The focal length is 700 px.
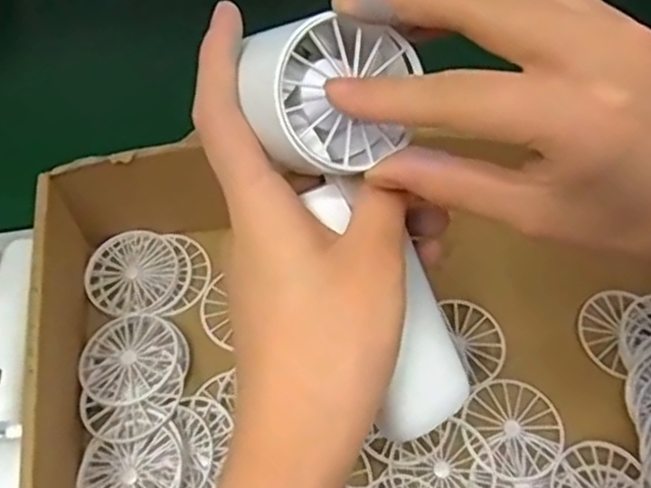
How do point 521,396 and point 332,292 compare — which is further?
point 521,396

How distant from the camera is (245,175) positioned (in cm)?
23.4

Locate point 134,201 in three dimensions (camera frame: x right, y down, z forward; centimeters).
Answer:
(-10.6, -2.4, 39.0)

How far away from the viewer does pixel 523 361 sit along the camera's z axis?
0.389 meters

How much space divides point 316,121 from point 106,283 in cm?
21.7

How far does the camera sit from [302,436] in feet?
0.682

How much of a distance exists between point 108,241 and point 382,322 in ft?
0.784

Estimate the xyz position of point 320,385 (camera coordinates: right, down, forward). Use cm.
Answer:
(-0.1, 4.1, 21.2)

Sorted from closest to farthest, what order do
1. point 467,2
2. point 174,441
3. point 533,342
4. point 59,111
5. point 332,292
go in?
point 467,2
point 332,292
point 174,441
point 533,342
point 59,111

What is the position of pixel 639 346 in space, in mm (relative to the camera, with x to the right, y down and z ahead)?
(167, 54, 381)

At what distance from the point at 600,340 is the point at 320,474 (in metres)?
0.247

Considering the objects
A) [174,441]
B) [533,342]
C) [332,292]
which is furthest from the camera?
[533,342]

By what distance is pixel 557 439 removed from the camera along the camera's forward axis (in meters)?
0.367

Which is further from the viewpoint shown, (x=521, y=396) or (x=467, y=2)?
(x=521, y=396)

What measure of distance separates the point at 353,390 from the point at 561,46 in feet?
0.381

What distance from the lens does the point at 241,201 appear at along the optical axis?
0.234 meters

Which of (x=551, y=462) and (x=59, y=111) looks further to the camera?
(x=59, y=111)

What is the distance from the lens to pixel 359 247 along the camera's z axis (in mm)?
231

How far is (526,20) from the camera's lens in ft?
0.647

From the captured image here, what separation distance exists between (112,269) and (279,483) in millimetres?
237

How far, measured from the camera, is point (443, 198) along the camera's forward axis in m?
0.224

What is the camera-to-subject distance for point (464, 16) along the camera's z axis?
20.2 cm

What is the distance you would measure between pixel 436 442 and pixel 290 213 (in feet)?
0.603
